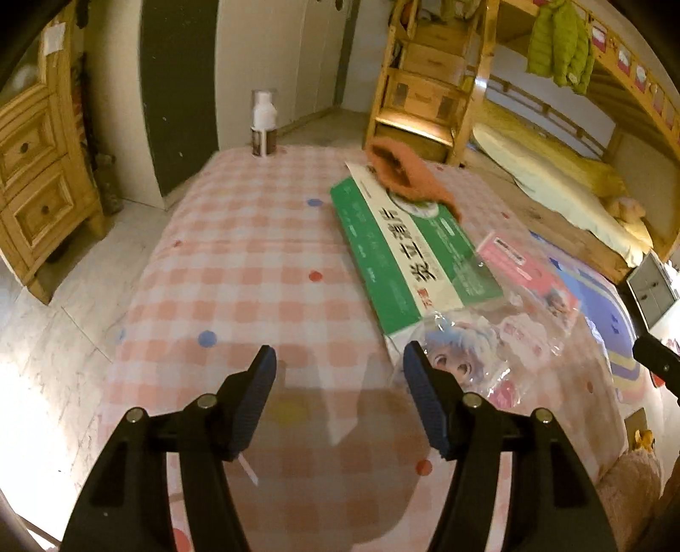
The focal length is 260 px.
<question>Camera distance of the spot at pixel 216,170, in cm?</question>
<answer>27.6 cm</answer>
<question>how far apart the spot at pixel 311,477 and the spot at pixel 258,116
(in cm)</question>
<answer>35.3 cm</answer>
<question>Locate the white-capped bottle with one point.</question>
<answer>264,125</answer>
